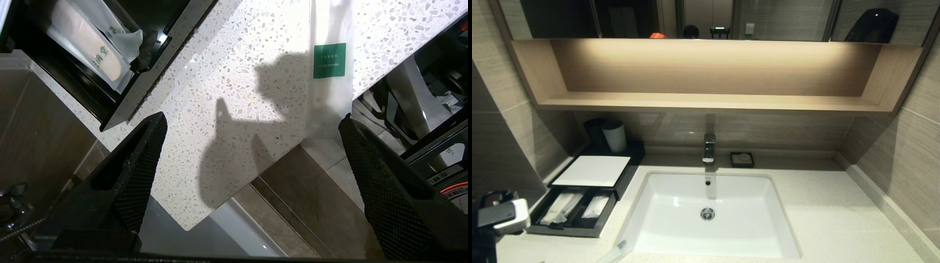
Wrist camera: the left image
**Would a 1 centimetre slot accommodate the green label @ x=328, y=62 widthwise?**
no

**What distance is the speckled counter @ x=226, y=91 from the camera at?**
25.0 centimetres

